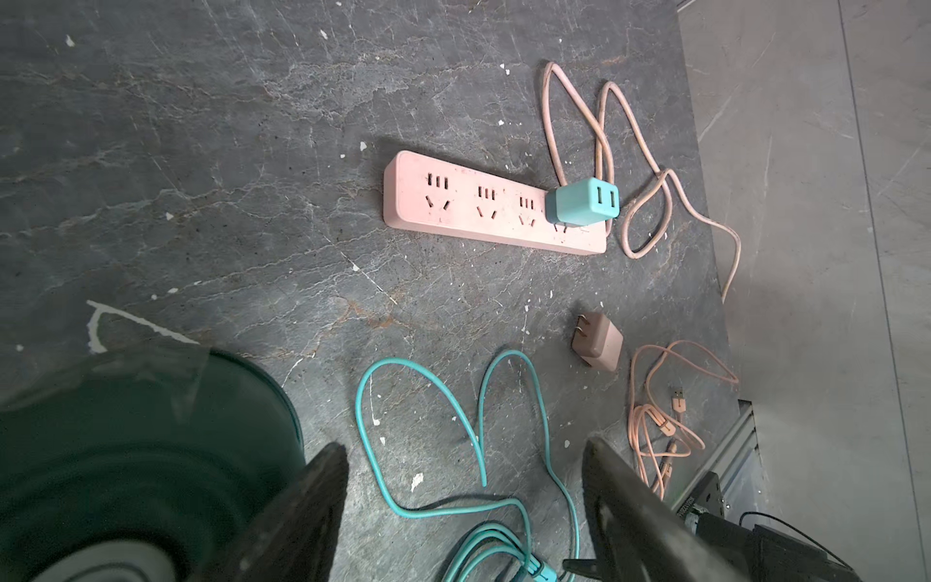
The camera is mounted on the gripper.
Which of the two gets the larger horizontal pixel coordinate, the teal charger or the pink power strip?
the teal charger
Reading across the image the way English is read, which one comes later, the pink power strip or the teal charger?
the teal charger
